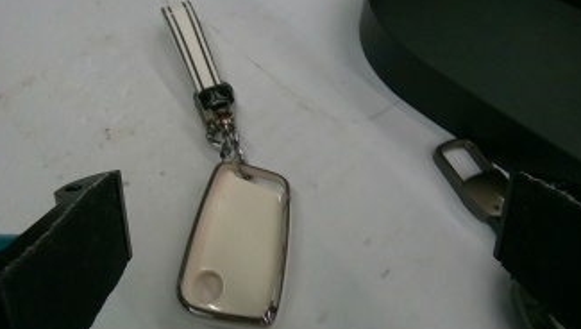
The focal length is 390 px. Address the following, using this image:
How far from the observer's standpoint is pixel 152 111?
0.658 feet

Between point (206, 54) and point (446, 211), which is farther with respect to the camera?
point (206, 54)

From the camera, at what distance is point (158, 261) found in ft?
0.516

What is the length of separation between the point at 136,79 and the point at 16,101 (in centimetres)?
6.6

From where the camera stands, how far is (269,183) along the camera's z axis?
0.172 metres

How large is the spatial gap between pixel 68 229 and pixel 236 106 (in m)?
0.146

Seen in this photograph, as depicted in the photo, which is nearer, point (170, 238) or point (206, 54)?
point (170, 238)

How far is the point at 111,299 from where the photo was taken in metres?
0.149

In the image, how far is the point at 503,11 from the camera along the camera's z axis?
0.247 m

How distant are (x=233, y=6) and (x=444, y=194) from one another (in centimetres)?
17.1

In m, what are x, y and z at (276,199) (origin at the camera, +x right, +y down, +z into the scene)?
(-0.006, 0.015, 0.167)

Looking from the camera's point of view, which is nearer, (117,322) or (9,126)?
(117,322)

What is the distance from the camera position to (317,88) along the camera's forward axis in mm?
214

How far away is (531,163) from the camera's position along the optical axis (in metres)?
0.175

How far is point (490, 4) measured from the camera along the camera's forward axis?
251 mm

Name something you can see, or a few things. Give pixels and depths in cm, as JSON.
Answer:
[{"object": "clip", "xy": [469, 177], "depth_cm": 17.9}, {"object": "cream key fob", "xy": [236, 245], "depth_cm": 15.6}, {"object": "striped strap", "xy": [190, 40], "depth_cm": 21.3}]

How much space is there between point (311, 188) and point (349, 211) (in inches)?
0.79

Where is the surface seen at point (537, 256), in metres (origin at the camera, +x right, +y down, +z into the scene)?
(0.052, 0.019, 0.084)
